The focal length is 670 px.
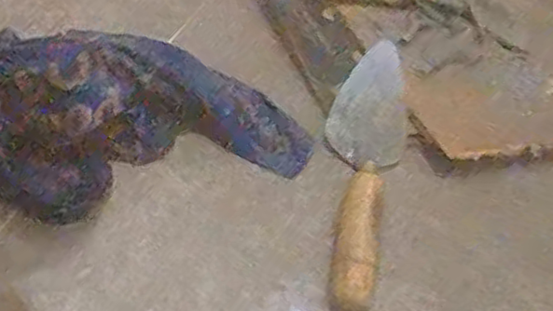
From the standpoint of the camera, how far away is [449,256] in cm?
61.2

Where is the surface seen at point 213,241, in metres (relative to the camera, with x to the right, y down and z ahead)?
(-0.053, 0.070, 0.552)

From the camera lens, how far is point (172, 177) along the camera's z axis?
58.2 centimetres

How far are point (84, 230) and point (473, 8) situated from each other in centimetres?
47.7

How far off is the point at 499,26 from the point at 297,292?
39.1cm

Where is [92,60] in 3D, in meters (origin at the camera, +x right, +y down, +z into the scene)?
(-0.151, -0.078, 0.536)

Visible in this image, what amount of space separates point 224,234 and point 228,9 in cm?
29.6

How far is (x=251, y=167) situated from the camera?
0.603 metres

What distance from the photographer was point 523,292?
59.6 centimetres

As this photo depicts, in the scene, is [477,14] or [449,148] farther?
[477,14]

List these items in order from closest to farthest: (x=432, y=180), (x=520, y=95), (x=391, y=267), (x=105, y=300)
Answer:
(x=105, y=300), (x=391, y=267), (x=432, y=180), (x=520, y=95)

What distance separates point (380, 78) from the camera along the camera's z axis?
2.248 ft

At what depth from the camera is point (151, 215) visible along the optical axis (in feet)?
1.826

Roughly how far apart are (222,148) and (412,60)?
229 mm

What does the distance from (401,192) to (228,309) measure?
8.09 inches

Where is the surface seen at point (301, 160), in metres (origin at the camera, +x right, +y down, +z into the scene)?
(0.021, 0.004, 0.606)

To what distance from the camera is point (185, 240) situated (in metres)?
0.549

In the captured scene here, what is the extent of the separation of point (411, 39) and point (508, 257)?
24.4cm

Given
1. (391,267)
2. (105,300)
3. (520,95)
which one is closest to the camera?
(105,300)

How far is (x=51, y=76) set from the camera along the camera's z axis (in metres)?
0.537

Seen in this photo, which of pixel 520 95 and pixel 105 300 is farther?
pixel 520 95

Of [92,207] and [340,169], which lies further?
[340,169]

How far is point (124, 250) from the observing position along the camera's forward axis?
53.2 centimetres
